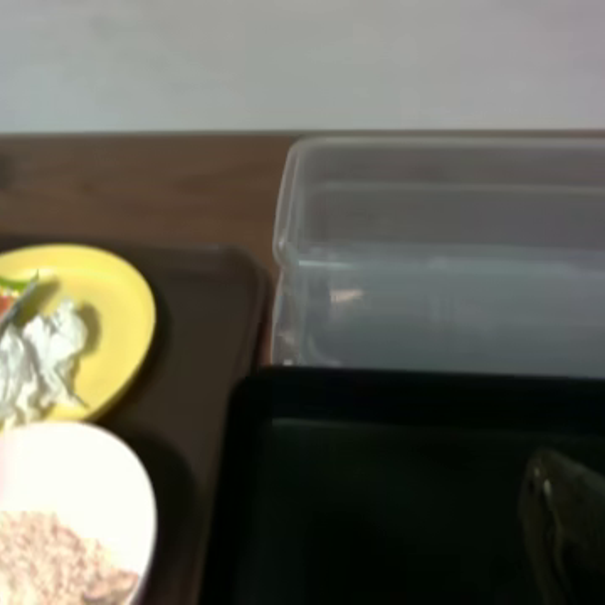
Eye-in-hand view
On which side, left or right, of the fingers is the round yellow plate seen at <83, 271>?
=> left
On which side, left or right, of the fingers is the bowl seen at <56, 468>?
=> left
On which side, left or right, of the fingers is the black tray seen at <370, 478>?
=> right
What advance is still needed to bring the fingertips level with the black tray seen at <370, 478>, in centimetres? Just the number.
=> 15.4
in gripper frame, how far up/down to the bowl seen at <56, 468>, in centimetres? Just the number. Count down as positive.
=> 12.4
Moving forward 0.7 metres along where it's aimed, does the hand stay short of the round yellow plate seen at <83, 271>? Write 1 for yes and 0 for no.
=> 0
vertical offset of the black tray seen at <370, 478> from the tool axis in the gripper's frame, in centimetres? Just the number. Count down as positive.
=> 13.6
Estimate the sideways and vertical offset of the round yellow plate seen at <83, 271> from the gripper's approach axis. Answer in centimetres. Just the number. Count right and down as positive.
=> -12.1, 8.1
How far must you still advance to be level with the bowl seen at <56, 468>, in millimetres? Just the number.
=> 147
